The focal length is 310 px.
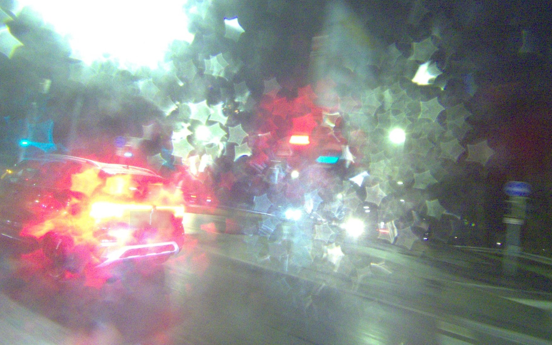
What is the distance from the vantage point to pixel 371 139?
7.74m

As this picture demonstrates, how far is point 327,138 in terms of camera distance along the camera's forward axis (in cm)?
695

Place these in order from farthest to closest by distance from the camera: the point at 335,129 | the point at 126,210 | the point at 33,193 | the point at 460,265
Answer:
the point at 460,265
the point at 335,129
the point at 33,193
the point at 126,210

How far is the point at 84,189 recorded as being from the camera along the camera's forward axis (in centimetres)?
445

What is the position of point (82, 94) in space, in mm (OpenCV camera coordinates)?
(-8364, -3237, 13388)

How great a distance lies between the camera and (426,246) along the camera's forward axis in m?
20.9

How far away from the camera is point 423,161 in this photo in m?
32.1

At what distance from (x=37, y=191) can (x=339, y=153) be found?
5.94 metres

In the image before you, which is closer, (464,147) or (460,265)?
(460,265)

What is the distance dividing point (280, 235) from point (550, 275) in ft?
39.9

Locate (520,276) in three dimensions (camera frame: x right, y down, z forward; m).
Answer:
(9.94, 4.09, 12.30)

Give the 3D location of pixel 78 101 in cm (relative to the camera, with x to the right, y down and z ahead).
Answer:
(-844, -289, 1324)

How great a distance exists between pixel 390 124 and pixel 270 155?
4909 millimetres

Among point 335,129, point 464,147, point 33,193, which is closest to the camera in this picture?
point 33,193

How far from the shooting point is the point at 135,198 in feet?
12.8

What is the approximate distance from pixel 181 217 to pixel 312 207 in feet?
10.3

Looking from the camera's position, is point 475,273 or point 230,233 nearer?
point 230,233

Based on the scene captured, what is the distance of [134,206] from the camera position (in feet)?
12.1

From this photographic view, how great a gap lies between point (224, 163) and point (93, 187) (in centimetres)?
7259

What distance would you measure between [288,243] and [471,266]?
29.6ft

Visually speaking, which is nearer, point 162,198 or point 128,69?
point 128,69

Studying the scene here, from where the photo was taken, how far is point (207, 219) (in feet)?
48.5

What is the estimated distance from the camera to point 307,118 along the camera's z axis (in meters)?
6.94
